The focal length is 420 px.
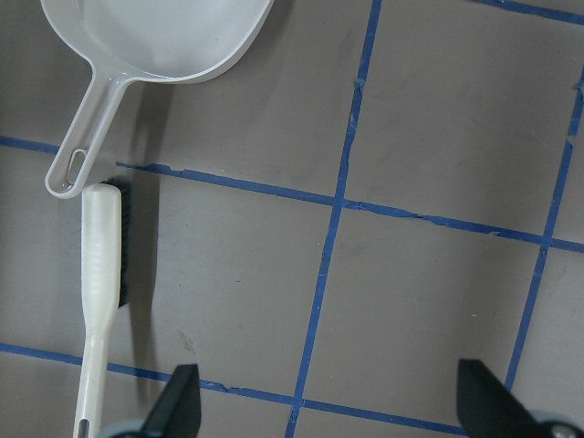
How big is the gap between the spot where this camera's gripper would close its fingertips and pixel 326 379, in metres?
0.366

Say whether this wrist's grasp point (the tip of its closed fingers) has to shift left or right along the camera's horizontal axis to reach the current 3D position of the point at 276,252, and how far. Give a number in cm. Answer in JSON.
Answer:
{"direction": "left", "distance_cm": 3.2}

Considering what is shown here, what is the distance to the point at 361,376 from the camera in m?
0.500

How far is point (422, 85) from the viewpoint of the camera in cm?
46.3

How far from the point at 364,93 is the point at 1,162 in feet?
1.355

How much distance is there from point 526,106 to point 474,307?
0.232m

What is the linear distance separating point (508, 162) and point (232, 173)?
30.8cm

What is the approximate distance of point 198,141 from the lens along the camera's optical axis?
18.56 inches

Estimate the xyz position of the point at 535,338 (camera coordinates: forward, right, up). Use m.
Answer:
(0.493, 0.281, -0.139)

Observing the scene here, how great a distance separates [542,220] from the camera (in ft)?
1.568

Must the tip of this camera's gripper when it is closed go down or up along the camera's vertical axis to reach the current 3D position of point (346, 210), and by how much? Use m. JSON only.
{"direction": "up", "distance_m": 0.067}

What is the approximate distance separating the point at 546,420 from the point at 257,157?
462mm

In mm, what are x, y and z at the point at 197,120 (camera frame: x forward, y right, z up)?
(469, -106, 108)

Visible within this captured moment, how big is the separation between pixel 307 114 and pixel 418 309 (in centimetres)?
25.6

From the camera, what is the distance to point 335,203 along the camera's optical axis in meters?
0.478

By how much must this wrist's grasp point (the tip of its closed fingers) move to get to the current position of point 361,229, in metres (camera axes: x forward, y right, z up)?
(0.321, 0.065, 0.046)

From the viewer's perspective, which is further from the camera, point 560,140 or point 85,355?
point 560,140

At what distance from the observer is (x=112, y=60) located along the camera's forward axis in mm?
439

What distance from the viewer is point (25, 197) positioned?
479mm

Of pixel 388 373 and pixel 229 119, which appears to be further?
pixel 388 373

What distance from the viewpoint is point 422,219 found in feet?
1.572

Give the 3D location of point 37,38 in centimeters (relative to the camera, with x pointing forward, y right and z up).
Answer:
(46.1, -28.0, 19.7)

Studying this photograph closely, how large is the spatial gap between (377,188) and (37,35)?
409 millimetres

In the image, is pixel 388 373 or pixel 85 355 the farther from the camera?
pixel 388 373

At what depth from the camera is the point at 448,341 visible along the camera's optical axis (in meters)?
0.495
